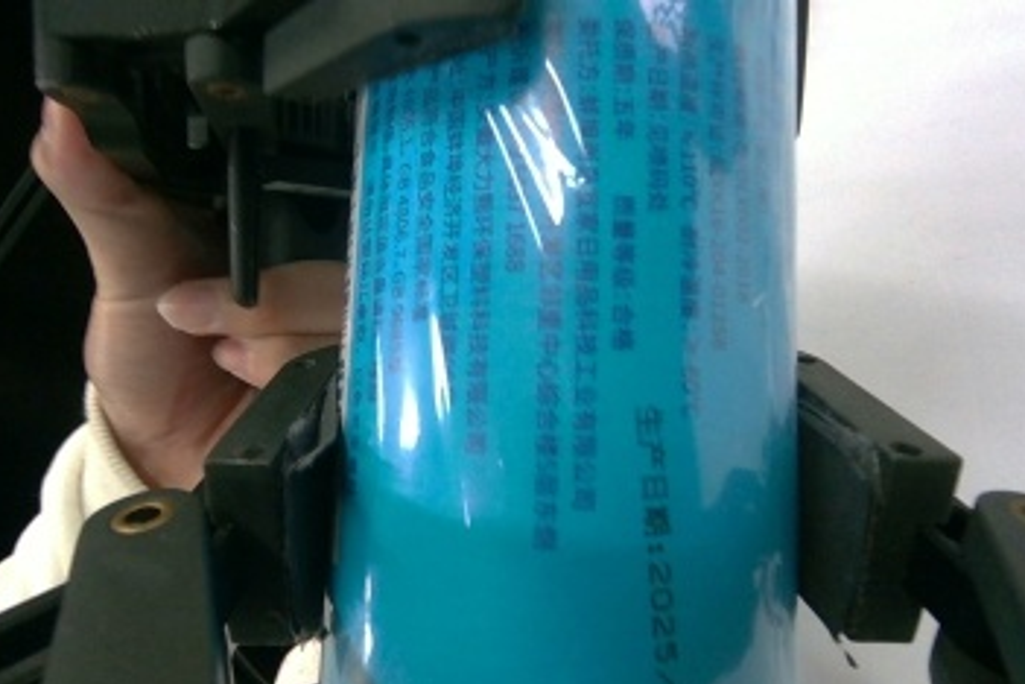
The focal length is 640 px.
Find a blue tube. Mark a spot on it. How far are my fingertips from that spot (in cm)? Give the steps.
Where the fingertips would meet: at (542, 387), depth ~ 11.2 cm
Blue tube: at (565, 568), depth ~ 6.1 cm
Forward = object depth - fingertip depth = 6.1 - 11.2 = -5.1 cm
Right of the fingertips ~ -0.2 cm
Down from the fingertips ~ 1.4 cm
Total distance = sqrt(forward**2 + right**2 + down**2) = sqrt((-5.1)**2 + (-0.2)**2 + 1.4**2) = 5.3 cm
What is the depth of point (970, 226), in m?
0.21
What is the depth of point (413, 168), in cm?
6.9
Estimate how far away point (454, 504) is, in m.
0.06
